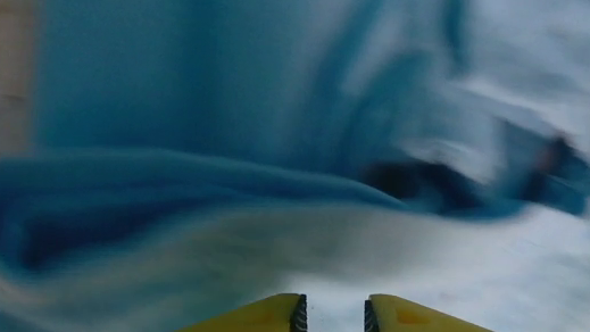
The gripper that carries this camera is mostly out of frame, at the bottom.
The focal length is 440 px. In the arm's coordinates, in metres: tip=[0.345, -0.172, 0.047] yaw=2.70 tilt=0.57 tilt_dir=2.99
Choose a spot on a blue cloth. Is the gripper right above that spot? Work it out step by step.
Blue cloth: at (307, 35)
Spot straight below the gripper: (287, 264)
Offset right in the image ≈ 0.008 m
Offset up in the image ≈ 0.057 m
Image right, in the arm's axes = (cos(yaw), sin(yaw)) = (cos(2.70), sin(2.70)) = (-0.904, 0.427)
Image up, in the arm's axes = (-sin(yaw), cos(yaw)) = (-0.427, -0.904)
Move = offset right × image right + offset up × image up = 0.008 × (-0.904, 0.427) + 0.057 × (-0.427, -0.904) = (-0.032, -0.048) m
Target = tip + move = (0.345, -0.172) + (-0.032, -0.048) = (0.313, -0.220) m
Distance to move = √((-0.032)² + (-0.048)²) = 0.058 m
Lined up (within 0.02 m)? 0.058 ≥ 0.02, so no
